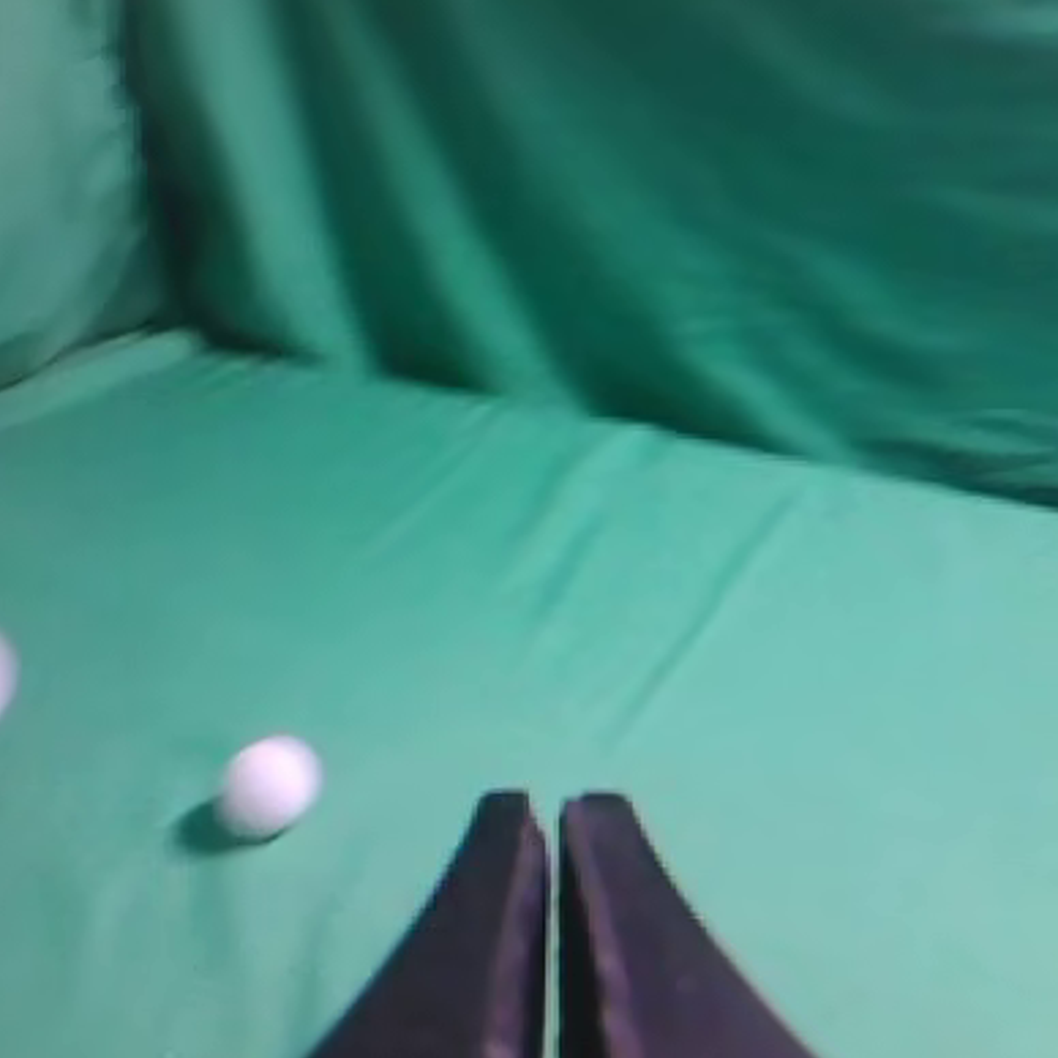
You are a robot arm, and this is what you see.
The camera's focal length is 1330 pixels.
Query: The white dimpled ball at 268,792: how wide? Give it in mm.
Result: It measures about 47 mm.
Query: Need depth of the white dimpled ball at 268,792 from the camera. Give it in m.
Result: 0.59 m from the camera.
